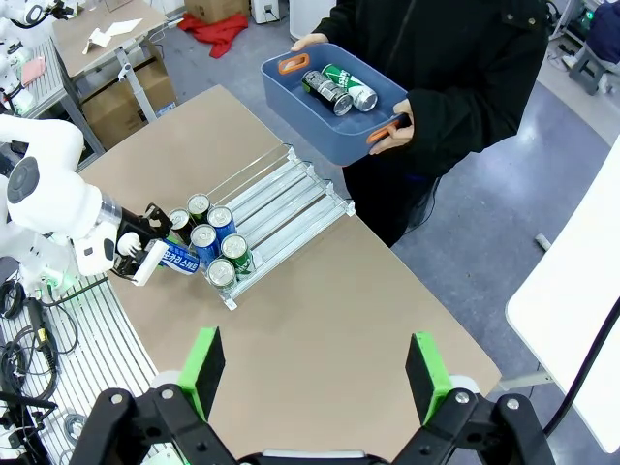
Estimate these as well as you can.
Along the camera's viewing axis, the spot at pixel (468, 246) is 1785 millimetres out.
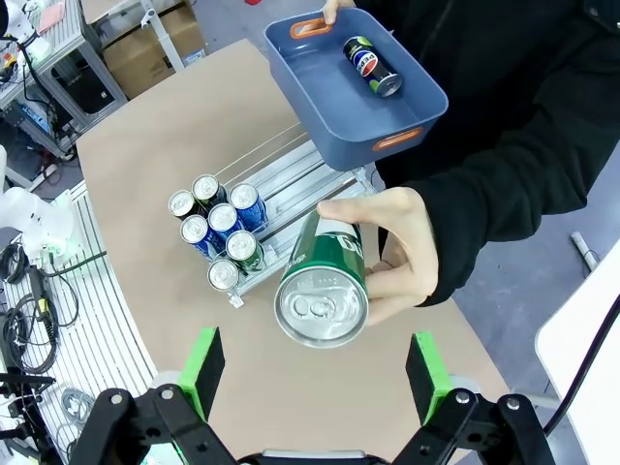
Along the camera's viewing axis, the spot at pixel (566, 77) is 370 millimetres out.
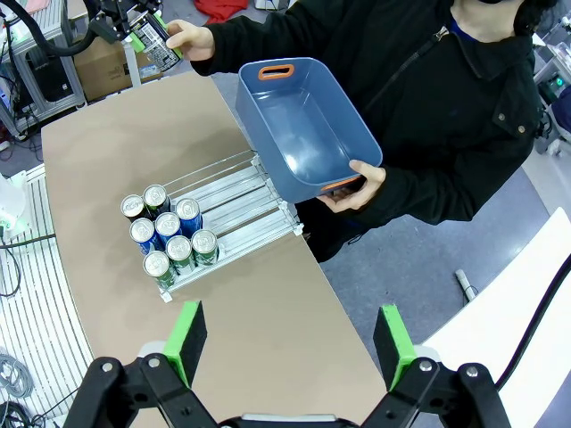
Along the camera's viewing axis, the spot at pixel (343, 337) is 738 millimetres out.
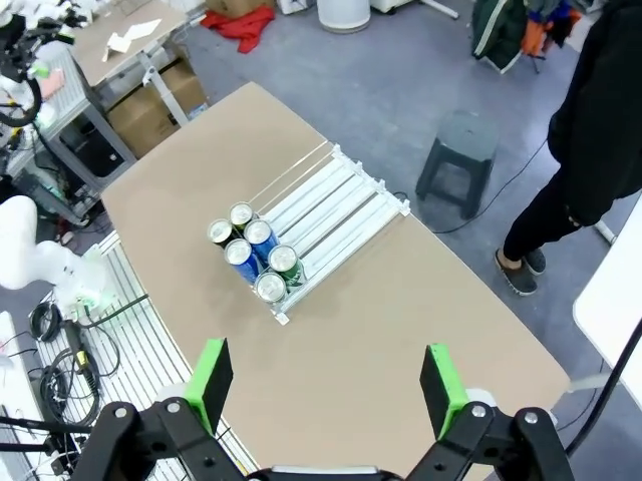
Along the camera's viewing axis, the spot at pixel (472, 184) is 1509 millimetres out.
